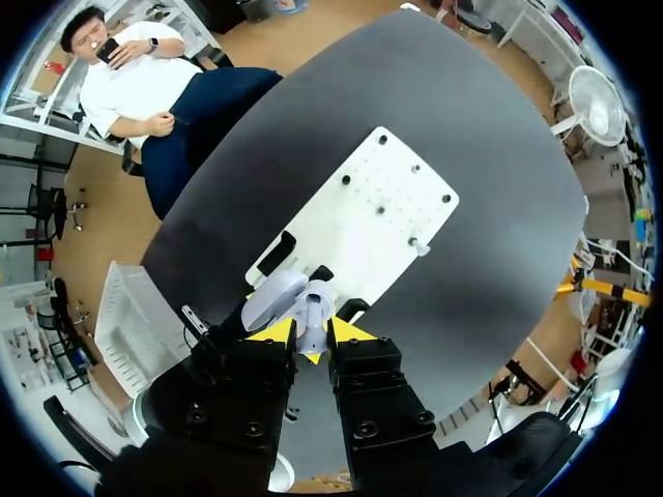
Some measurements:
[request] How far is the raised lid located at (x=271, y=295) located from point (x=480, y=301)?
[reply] 32.9 cm
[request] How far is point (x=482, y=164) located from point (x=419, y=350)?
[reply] 31.2 cm
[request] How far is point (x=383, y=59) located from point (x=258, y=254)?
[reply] 39.6 cm
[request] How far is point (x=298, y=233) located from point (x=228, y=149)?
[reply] 18.3 cm
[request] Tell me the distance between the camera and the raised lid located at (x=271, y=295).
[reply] 11.5 cm
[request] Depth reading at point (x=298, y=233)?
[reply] 29.4 cm
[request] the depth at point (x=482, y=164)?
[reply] 26.4 cm
